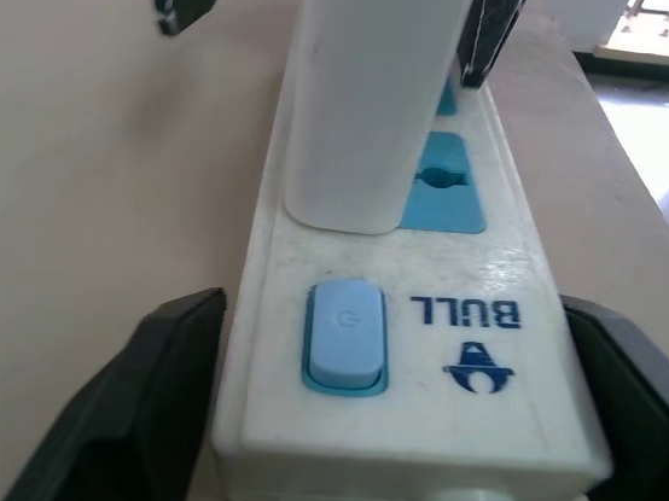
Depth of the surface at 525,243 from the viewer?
Roughly 9.6 centimetres.
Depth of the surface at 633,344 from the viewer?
Roughly 7.5 centimetres.
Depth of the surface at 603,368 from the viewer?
Roughly 7.5 centimetres.
